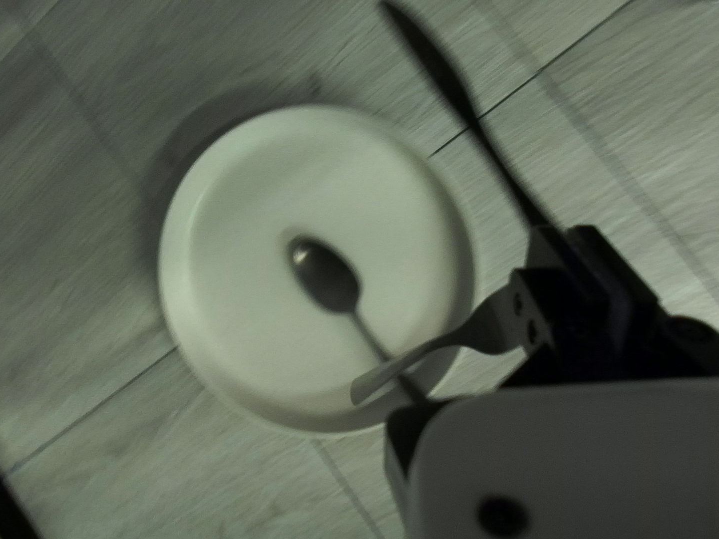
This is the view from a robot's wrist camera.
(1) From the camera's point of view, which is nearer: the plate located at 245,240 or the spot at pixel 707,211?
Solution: Of the plate located at 245,240 and the spot at pixel 707,211, the shallower in depth is the spot at pixel 707,211.
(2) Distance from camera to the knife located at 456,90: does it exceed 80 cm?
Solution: No.
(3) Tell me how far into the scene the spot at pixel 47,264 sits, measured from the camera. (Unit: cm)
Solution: The spot at pixel 47,264 sits 48.3 cm from the camera.
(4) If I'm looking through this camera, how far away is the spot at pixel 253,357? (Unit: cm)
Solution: The spot at pixel 253,357 appears at a camera distance of 44.1 cm.
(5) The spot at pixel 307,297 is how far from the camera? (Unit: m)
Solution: The estimated depth of the spot at pixel 307,297 from the camera is 0.429 m.
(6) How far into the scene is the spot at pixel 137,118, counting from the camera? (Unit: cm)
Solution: The spot at pixel 137,118 appears at a camera distance of 45.5 cm.
